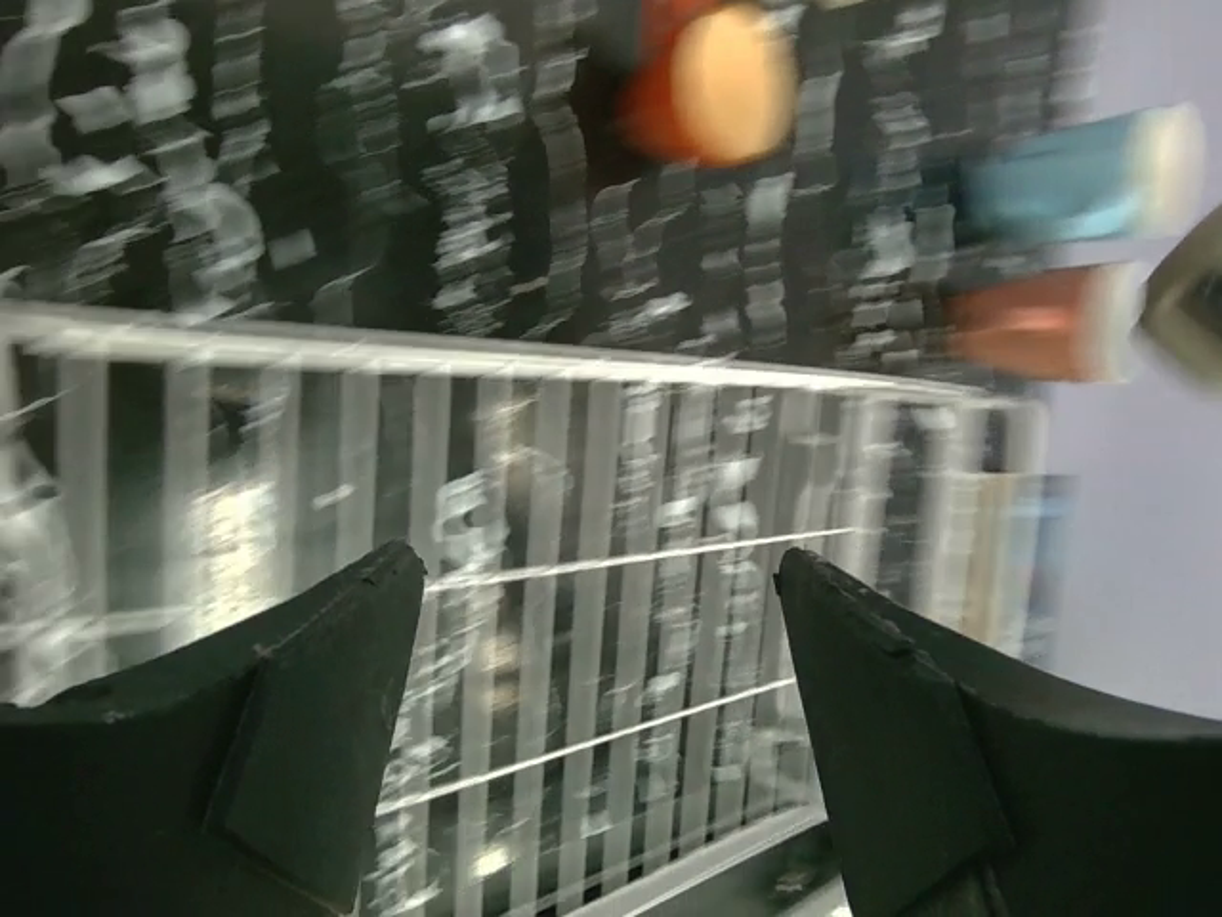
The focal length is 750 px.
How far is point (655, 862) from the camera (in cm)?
43.9
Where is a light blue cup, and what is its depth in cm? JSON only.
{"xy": [1117, 176], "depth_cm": 47.4}
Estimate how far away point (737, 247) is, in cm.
41.5
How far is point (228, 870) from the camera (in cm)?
7.4
